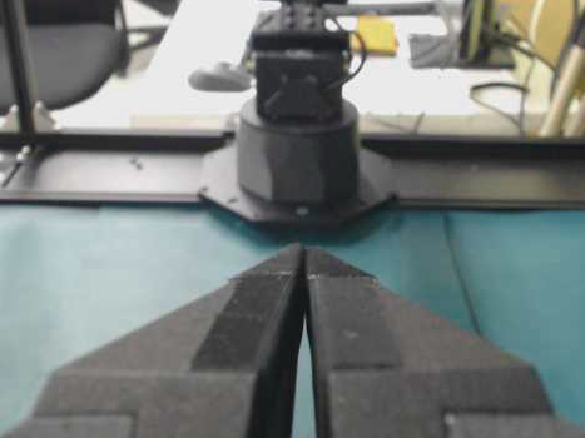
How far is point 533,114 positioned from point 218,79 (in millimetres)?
451

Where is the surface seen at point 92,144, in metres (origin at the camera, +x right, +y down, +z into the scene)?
(-0.220, -0.082, 0.903)

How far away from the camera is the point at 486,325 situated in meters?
0.616

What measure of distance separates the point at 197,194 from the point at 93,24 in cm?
146.7

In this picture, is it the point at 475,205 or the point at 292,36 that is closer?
the point at 292,36

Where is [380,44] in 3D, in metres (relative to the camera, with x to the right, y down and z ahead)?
(0.144, -0.287, 1.343)

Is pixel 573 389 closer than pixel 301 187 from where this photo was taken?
Yes

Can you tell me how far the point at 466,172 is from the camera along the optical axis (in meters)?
0.854

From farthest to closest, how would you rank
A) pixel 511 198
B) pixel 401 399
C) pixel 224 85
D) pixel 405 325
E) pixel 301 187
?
pixel 224 85 > pixel 511 198 > pixel 301 187 > pixel 405 325 > pixel 401 399

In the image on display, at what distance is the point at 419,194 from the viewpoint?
808 millimetres

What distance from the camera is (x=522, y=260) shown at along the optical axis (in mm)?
702

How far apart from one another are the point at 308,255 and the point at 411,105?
101.7 cm

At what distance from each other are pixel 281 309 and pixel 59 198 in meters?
0.718

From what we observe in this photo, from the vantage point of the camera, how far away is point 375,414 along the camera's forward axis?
0.080 m

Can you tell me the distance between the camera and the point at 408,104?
3.742 ft

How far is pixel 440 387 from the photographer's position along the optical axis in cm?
8.4

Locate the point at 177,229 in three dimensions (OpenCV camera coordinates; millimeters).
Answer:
(-107, 10, 757)

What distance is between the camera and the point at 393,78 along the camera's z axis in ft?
4.062

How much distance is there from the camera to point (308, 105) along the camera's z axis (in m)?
0.660

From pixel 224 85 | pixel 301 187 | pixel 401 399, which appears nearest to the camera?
pixel 401 399

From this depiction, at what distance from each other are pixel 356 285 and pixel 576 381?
0.488 m

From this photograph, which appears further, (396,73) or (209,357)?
(396,73)

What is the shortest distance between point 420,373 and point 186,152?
0.828 m
